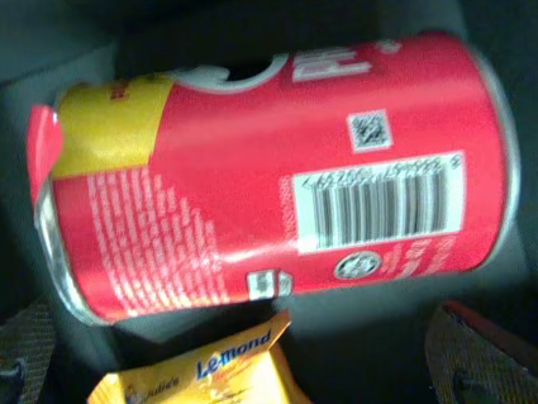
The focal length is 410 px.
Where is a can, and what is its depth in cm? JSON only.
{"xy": [308, 175], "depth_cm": 8.5}
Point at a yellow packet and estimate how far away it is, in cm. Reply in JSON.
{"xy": [232, 371], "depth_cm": 14.3}
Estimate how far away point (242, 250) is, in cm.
8.8
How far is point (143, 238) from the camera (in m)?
0.086
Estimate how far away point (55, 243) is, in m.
0.084
